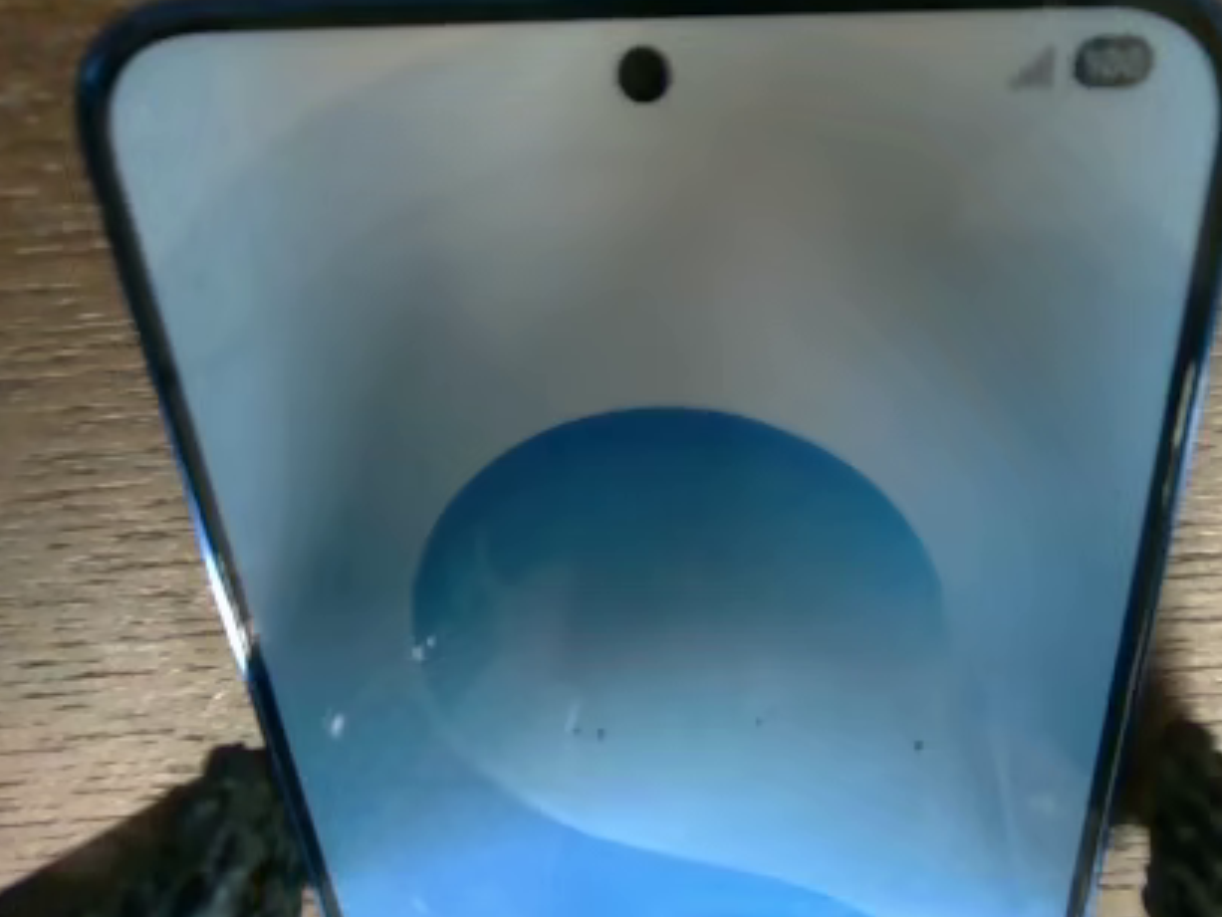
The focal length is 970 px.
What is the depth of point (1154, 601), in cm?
7.7
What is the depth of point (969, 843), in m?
0.087
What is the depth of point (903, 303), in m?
0.064
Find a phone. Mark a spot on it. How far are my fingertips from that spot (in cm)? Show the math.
Where the fingertips would meet: pixel (724, 799), depth ≈ 9.5 cm
Phone: pixel (676, 288), depth ≈ 6.4 cm
Ahead = object depth - fingertip depth = 6.4 - 9.5 = -3.1 cm
Right of the fingertips ≈ -0.3 cm
Down from the fingertips ≈ -4.5 cm
Total distance = sqrt(ahead^2 + right^2 + down^2) = sqrt((-3.1)^2 + (-0.3)^2 + (-4.5)^2) = 5.5 cm
